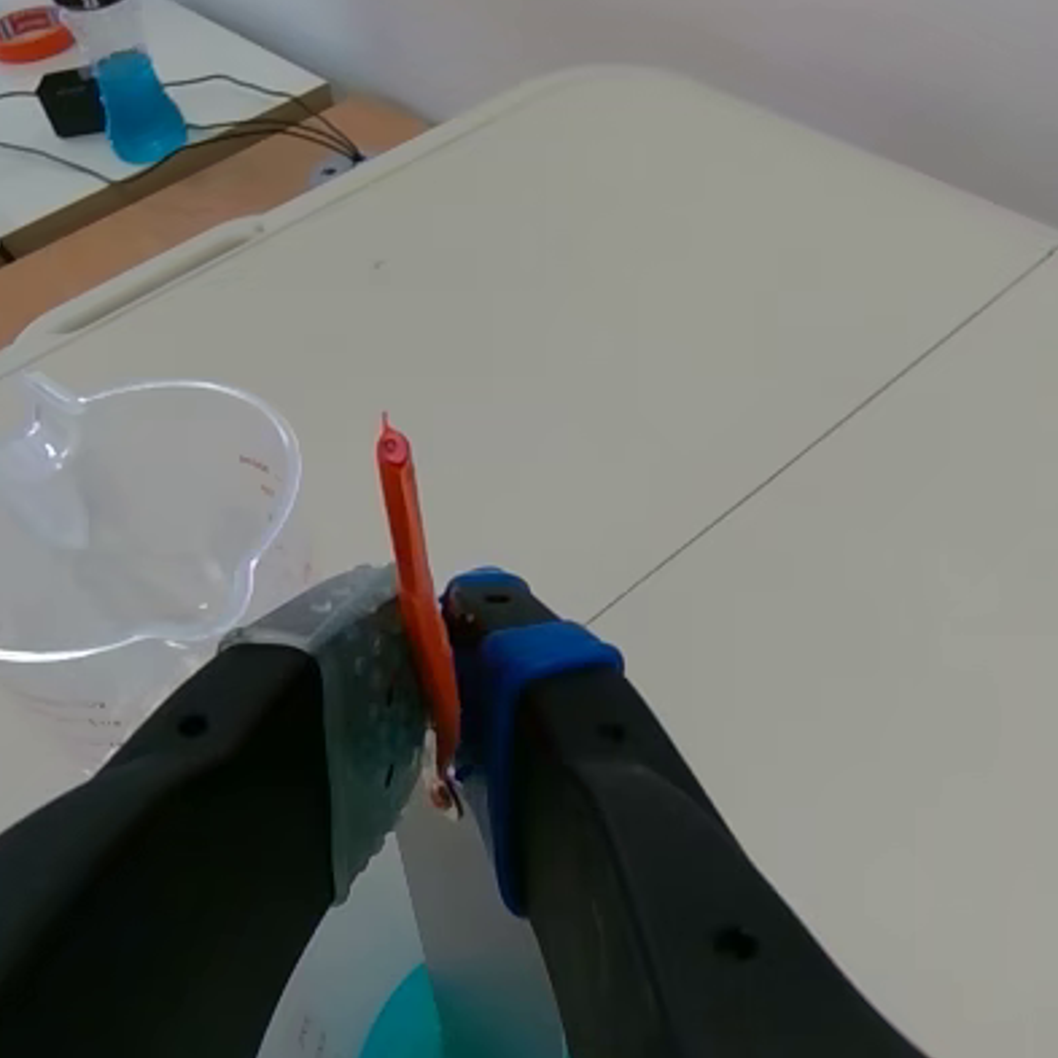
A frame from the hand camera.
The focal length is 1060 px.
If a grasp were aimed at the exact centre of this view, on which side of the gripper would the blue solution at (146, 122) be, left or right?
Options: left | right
left
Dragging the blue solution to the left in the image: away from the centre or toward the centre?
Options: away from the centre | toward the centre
away from the centre
